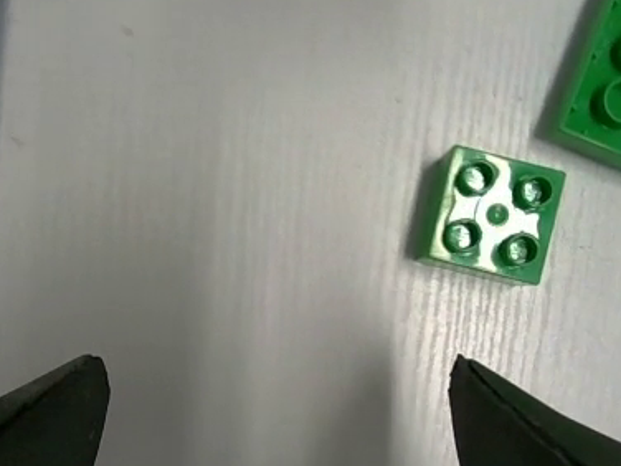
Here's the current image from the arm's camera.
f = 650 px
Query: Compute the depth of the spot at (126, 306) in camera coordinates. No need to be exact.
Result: 7 inches
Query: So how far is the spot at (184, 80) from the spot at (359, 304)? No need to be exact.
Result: 3 inches
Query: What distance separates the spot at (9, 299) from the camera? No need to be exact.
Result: 7 inches
